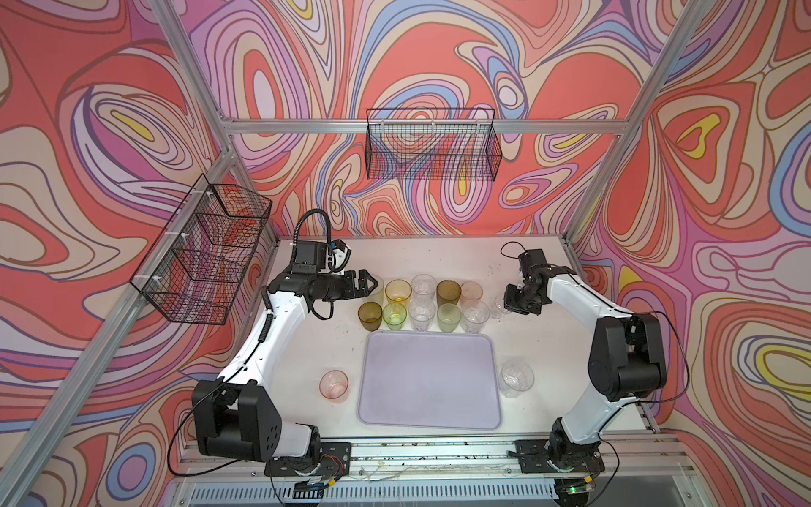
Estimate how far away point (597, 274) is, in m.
1.098
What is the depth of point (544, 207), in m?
1.177
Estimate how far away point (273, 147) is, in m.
0.976
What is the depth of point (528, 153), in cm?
101.3
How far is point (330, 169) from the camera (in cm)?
104.4
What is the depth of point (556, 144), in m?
0.984
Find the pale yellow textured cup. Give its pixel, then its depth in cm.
(378, 295), 94.3 cm
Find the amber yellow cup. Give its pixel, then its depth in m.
(396, 291), 0.988 m
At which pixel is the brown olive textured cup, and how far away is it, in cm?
(448, 290), 99.7 cm
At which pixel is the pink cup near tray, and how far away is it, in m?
(334, 384), 0.863 m
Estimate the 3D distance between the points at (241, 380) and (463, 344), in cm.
66.1
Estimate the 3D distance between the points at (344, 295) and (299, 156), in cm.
54.7
